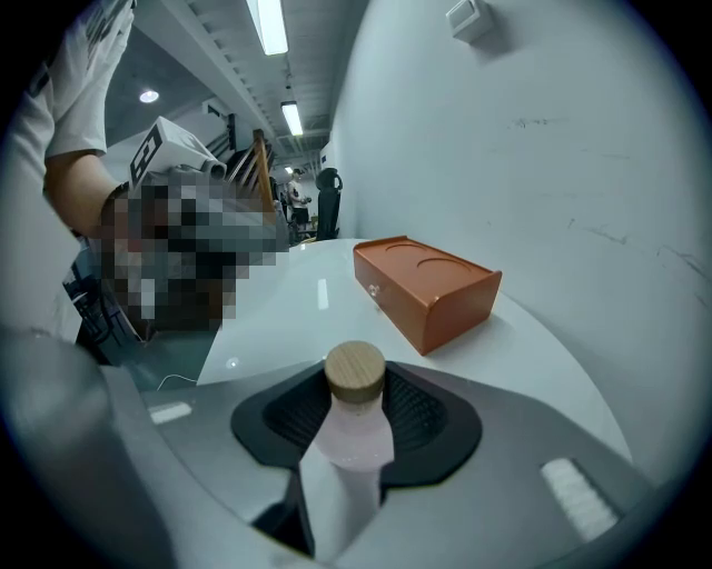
Tell me the distance between the camera and the small bottle seen at (354, 437).
1. 1.0 inches
2. 2.1 inches
3. 4.6 inches
4. 10.1 inches
=> 3
Check whether the distance from the camera to the point at (240, 150) is below 270 inches.
1. No
2. Yes
=> 2
quick q: the round wooden cap seen at (354, 370) under 5 inches from the cam?
1. Yes
2. No
=> 1
Tell which is farther away: the point at (434, 323) or the point at (385, 319).
1. the point at (434, 323)
2. the point at (385, 319)
=> 2
Which one is closer to the lens, the point at (415, 183) or the point at (256, 153), in this image?
1. the point at (415, 183)
2. the point at (256, 153)
=> 1
Compute the depth of the point at (315, 267) in camera coordinates.
1. 28.6 inches
2. 19.4 inches
3. 13.2 inches
4. 42.1 inches
=> 2
Find out if the point at (378, 266) is farther than 7 inches from the camera
1. Yes
2. No
=> 1
